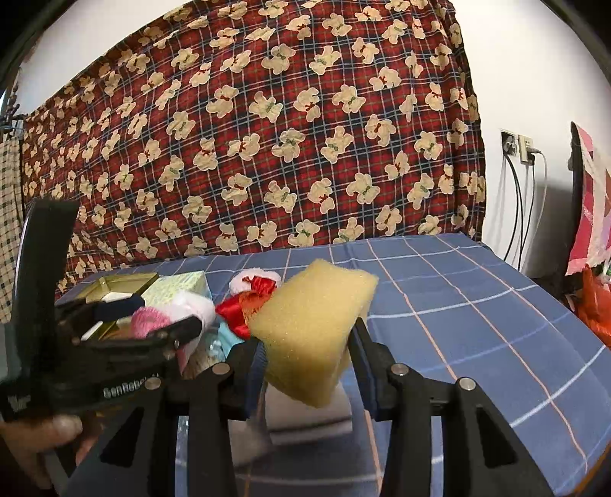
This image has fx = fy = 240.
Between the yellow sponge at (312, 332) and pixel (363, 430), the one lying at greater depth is pixel (363, 430).
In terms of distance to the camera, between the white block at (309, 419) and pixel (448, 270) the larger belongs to pixel (448, 270).
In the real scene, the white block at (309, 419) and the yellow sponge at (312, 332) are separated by 9 centimeters, point to point.
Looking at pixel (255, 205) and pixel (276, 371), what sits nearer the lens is pixel (276, 371).
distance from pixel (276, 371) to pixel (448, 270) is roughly 37 centimeters
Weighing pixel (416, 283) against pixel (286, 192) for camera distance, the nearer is pixel (416, 283).
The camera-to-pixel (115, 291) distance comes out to 38 centimeters.
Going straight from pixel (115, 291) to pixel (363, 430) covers 52 centimeters.
